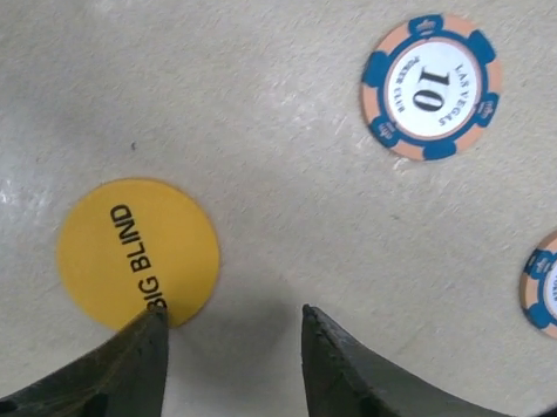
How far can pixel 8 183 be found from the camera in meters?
0.141

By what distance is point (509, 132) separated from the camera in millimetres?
157

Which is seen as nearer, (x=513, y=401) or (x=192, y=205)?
(x=192, y=205)

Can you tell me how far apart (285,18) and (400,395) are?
103mm

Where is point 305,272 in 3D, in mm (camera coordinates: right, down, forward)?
(8, 20, 158)

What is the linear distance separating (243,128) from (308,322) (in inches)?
2.26

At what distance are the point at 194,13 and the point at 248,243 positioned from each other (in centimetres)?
6.6

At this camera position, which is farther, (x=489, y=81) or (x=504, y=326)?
(x=504, y=326)

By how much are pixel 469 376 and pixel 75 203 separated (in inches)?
5.49

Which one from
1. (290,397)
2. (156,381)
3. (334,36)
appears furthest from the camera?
(290,397)

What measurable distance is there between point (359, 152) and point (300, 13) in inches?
1.66

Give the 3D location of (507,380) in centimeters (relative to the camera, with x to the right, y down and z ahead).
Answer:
(7.7, 5.9, 17.6)

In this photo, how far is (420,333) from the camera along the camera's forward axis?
167 mm

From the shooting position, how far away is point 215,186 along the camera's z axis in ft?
0.488

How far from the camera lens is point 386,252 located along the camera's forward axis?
160 mm

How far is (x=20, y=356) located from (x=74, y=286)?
0.031m

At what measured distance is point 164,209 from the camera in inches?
5.79

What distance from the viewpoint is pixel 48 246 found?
146 millimetres

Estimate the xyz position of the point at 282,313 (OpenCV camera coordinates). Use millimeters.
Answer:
(1, 33, 160)

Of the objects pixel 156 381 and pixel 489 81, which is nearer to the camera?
pixel 156 381

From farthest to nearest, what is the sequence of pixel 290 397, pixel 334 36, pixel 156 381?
pixel 290 397
pixel 334 36
pixel 156 381

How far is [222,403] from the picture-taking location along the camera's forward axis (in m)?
0.164

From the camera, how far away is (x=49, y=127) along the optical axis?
0.139 m
